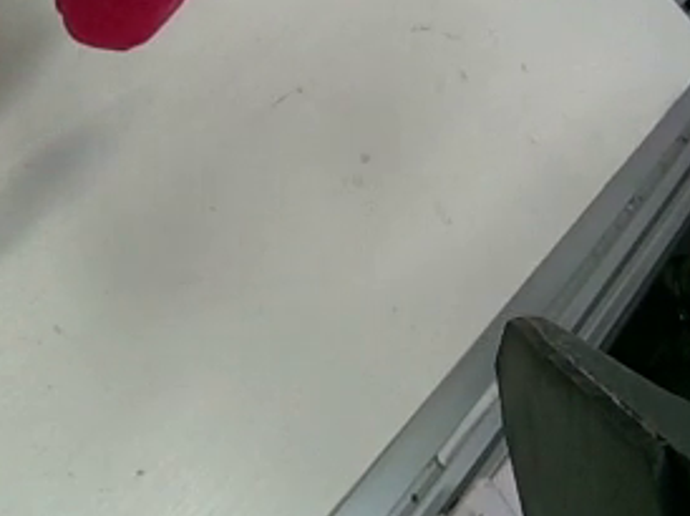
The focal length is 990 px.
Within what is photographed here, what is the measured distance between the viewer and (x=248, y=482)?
16.30 inches

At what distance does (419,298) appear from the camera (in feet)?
1.635

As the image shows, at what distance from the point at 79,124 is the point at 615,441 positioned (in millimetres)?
365

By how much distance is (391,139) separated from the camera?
526 millimetres

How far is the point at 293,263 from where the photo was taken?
464mm

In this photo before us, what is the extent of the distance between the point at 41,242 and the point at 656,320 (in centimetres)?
34.9

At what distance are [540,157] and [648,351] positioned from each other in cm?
12.4

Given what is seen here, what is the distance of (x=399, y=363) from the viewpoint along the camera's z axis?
0.477 m

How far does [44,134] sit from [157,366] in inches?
4.39

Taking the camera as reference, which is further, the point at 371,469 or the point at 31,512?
the point at 371,469

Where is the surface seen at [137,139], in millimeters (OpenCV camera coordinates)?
(-95, -54, 442)

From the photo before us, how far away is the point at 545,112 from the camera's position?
601 millimetres

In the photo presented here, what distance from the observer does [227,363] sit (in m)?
0.428

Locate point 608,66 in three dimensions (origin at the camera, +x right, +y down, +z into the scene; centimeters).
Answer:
(16.9, -12.4, 65.2)

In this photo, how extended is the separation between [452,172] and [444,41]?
0.086 meters

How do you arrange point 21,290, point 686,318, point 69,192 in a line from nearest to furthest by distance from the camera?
point 21,290
point 69,192
point 686,318

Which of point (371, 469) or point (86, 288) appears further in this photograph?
point (371, 469)

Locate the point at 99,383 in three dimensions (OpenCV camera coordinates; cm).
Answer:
(-9.9, 5.1, 39.3)

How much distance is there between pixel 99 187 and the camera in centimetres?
42.3

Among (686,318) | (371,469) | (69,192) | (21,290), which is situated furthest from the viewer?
(686,318)

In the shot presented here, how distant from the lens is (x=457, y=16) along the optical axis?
0.589 meters

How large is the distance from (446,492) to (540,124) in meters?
0.236

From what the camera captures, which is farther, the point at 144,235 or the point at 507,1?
the point at 507,1
